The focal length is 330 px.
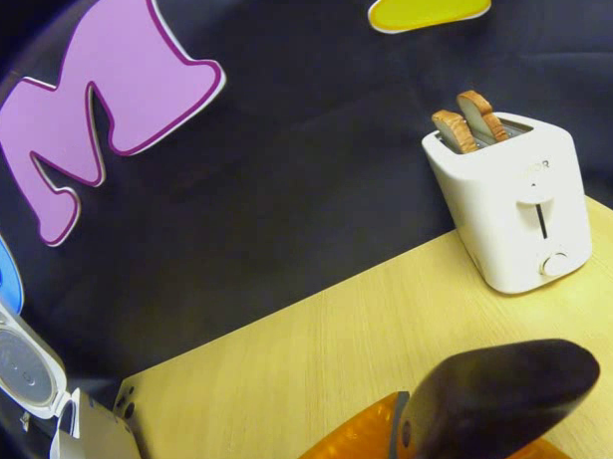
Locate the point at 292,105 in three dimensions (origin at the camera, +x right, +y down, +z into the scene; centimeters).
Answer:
(-2.5, -15.2, 32.9)

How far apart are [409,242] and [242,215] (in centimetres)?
24.1

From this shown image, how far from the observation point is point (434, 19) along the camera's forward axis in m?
0.277

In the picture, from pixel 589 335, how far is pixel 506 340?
0.080 meters

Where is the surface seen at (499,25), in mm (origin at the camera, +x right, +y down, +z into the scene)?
(202, -305, 272)

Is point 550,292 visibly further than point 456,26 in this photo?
No

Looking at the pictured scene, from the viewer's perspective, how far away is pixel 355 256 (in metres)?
0.462

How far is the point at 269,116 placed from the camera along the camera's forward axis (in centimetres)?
33.4

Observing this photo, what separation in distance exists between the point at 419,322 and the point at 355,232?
0.556 feet

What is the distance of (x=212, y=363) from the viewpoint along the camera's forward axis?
501mm

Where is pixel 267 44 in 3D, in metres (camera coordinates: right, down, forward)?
(-0.060, -0.213, 0.280)

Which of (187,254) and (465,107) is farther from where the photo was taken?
(187,254)

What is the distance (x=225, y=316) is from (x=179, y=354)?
19.1 cm

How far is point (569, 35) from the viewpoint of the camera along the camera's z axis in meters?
0.238

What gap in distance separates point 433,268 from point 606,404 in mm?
288

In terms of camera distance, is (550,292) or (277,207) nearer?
(550,292)

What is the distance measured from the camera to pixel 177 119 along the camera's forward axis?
30.8cm

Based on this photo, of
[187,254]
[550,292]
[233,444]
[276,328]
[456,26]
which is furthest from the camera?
[276,328]

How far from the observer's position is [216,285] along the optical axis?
471mm

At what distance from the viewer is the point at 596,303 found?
19.5 cm

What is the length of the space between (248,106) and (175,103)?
0.268 feet

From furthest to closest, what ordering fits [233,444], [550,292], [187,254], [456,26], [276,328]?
[276,328], [187,254], [233,444], [456,26], [550,292]

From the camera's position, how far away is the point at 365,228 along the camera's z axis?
43.6cm
